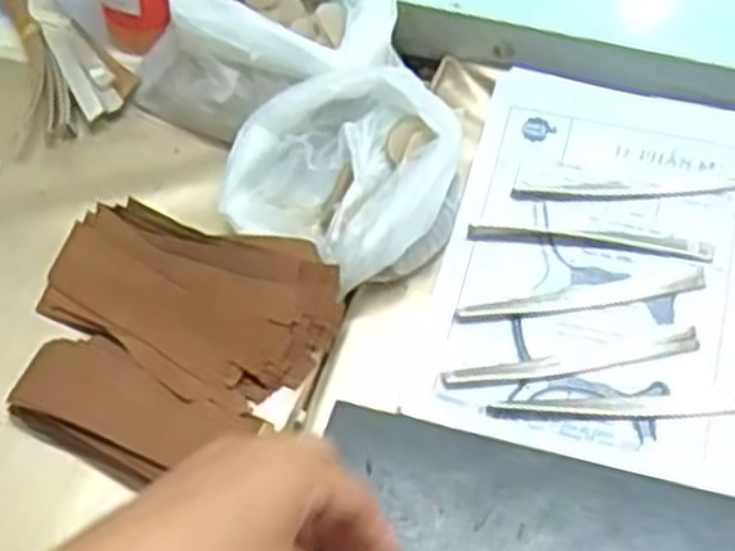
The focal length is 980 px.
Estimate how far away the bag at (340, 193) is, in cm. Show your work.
Edge pixels: (220, 190), (457, 190)
Real size ≈ 11.7 cm
Size in the image = 457 - 220 = 237 px
Depth = focal length * real size / size in the image = 980 * 11.7 / 237 = 48.4 cm
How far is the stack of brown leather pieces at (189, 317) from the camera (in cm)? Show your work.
Edge pixels: (49, 270), (331, 342)
Real size ≈ 13.9 cm
Size in the image = sqrt((331 - 49)^2 + (342 - 270)^2) = 291 px
Depth = focal length * real size / size in the image = 980 * 13.9 / 291 = 46.8 cm
